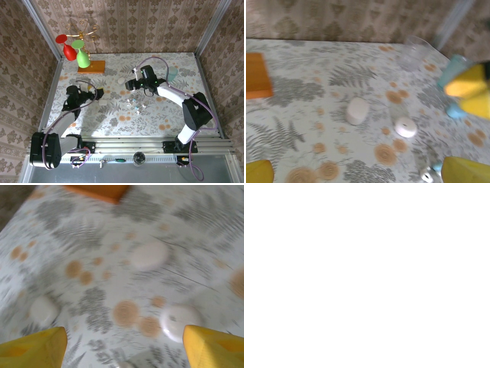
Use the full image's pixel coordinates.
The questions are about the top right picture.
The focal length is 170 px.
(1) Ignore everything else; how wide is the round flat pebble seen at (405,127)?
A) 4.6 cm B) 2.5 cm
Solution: A
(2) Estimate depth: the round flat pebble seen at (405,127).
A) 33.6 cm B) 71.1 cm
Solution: A
